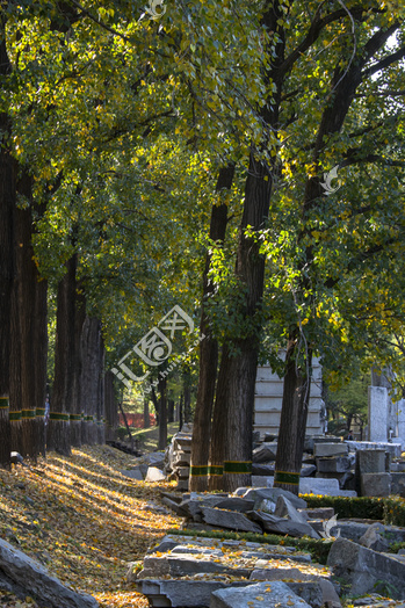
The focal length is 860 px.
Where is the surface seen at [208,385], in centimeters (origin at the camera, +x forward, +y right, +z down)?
(1746, 12, 167)

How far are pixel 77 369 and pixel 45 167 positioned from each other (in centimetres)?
1483

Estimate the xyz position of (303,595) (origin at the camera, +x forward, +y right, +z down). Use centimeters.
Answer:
(713, 85, 245)

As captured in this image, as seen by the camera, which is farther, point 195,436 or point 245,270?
point 195,436

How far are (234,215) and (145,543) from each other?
7.30m

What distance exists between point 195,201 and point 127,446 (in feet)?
86.5

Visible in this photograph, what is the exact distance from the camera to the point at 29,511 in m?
13.2

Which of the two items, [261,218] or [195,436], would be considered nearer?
[261,218]

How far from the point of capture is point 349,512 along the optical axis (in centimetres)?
1538

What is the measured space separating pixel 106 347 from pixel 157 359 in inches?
417

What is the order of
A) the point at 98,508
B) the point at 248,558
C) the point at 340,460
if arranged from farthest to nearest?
the point at 340,460 → the point at 98,508 → the point at 248,558

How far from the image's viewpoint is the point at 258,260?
1495 cm

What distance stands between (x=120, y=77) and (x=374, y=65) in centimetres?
486

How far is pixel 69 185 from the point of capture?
69.5 ft

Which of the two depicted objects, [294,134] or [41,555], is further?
[294,134]

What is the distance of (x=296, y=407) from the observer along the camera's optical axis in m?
15.2

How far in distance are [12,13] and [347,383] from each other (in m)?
8.16

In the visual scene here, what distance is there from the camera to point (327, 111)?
1510 cm

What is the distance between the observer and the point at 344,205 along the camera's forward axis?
14.1 metres

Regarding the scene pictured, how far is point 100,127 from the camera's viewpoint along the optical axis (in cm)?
1809

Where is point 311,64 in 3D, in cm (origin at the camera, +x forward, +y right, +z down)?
(1566, 193, -425)

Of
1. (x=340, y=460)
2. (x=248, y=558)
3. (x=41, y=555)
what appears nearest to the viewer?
(x=248, y=558)

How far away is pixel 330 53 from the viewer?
577 inches
